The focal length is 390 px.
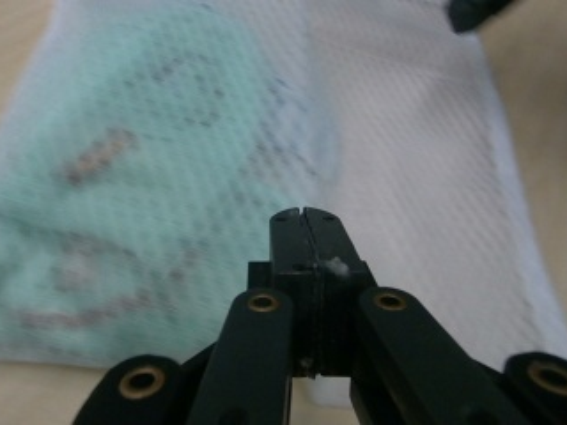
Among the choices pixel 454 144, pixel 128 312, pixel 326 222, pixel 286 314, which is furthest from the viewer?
pixel 454 144

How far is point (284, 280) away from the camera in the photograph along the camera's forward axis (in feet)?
0.255

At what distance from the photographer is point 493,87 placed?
26.8cm

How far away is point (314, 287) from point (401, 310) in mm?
17

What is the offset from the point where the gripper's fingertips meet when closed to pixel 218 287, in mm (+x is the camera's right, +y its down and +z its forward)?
(-32, 23, 40)

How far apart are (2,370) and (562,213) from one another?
0.270 m

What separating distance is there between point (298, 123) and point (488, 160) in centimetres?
11.4

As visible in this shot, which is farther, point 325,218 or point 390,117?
point 390,117

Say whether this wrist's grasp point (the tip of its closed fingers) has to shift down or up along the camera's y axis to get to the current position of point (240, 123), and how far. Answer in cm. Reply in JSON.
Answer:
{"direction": "up", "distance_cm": 5.3}

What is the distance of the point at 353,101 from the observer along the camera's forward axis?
23.0 cm

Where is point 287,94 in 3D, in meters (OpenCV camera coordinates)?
(0.002, -0.067, 0.219)

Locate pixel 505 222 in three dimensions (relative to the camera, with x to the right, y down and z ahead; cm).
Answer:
(11.6, 0.5, 20.3)

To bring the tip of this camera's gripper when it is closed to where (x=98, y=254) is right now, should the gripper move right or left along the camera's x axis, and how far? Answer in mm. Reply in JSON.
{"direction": "left", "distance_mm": 76}

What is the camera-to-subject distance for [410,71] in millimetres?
259

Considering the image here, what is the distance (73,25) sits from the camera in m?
0.213

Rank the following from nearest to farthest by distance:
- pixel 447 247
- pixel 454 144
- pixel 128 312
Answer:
pixel 128 312 < pixel 447 247 < pixel 454 144

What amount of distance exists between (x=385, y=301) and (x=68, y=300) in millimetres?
114

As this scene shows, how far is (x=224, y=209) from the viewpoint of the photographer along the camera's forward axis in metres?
0.169

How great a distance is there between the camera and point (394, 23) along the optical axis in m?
0.290

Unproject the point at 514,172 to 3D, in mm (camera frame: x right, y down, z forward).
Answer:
(134, -23, 226)

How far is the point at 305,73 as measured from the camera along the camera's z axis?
0.769 feet

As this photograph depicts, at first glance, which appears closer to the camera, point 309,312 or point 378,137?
point 309,312

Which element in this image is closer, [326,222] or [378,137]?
[326,222]

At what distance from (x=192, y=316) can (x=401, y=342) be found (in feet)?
0.334

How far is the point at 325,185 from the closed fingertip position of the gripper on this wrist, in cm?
8.2

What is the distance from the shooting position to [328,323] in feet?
0.258

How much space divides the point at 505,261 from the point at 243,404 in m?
0.180
